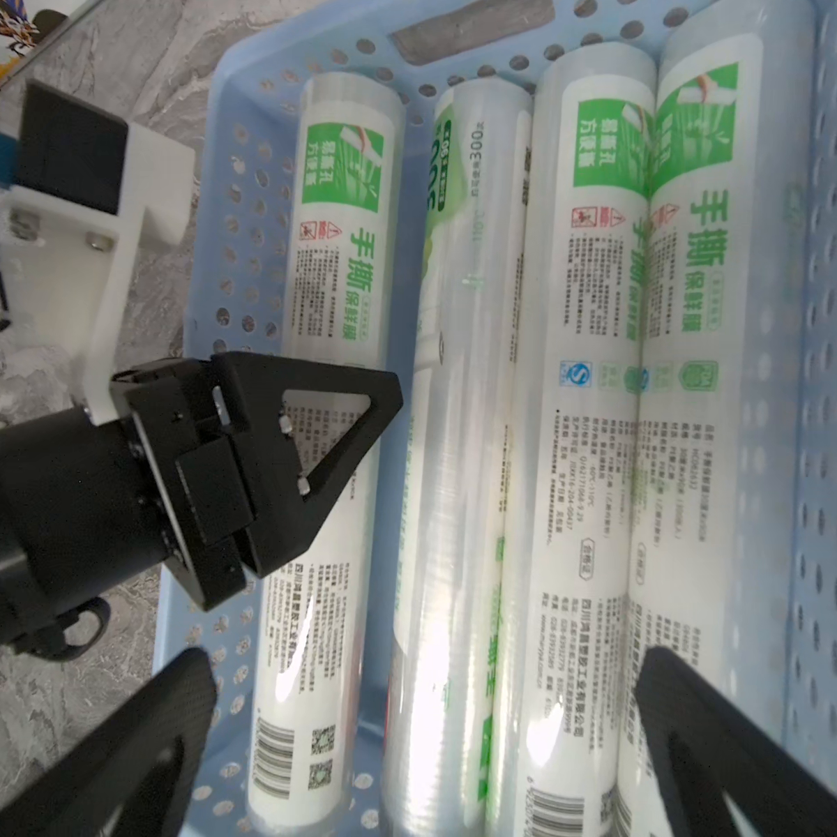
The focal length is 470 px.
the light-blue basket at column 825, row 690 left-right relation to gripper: right
